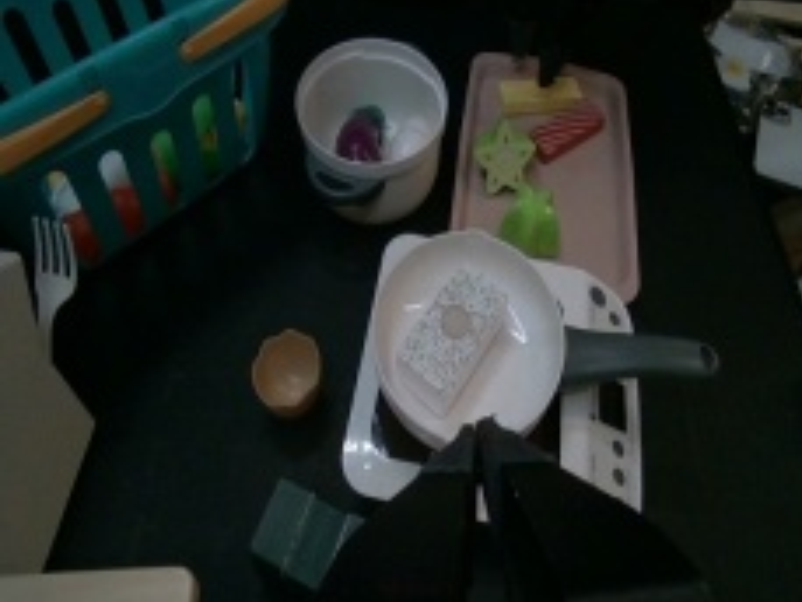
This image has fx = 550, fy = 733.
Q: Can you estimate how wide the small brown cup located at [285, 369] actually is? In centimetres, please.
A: 4.5 cm
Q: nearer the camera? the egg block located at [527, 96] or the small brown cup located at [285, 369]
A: the small brown cup
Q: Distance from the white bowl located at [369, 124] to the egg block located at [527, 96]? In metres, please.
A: 0.150 m
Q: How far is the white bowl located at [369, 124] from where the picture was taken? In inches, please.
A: 18.2 in
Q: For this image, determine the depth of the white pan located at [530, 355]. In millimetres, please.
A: 334 mm
